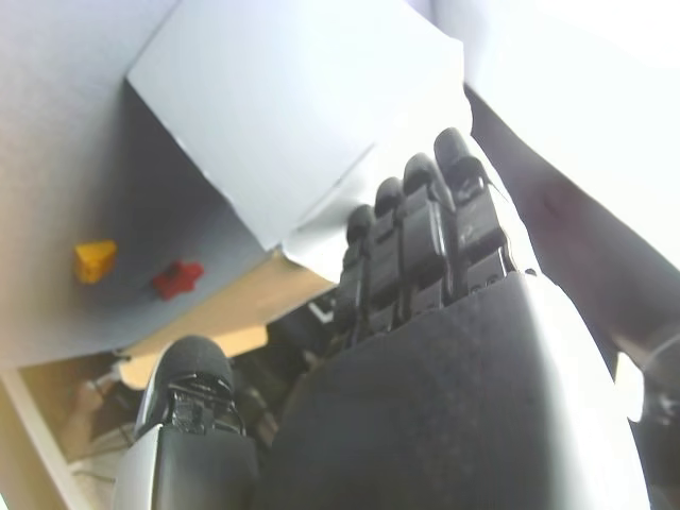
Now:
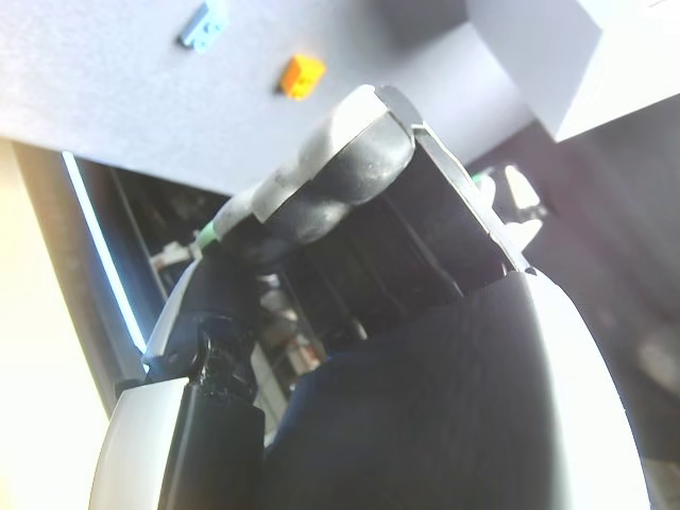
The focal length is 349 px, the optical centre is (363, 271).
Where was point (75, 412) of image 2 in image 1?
out of view
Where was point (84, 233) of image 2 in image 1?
out of view
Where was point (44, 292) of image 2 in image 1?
out of view
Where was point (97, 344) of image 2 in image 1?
out of view
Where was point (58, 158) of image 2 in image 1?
out of view
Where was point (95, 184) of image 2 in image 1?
out of view
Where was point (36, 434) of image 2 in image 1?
out of view
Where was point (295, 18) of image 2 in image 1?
[55, 226]
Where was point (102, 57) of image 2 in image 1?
out of view
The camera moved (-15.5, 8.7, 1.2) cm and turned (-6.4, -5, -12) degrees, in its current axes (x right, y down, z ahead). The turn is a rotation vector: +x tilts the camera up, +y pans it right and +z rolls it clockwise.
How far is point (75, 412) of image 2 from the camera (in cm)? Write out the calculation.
In image 1: out of view, so can't triangulate
Depth ≈ 39.5 cm
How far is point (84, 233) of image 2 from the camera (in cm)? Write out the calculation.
In image 1: out of view, so can't triangulate
Depth ≈ 50.7 cm
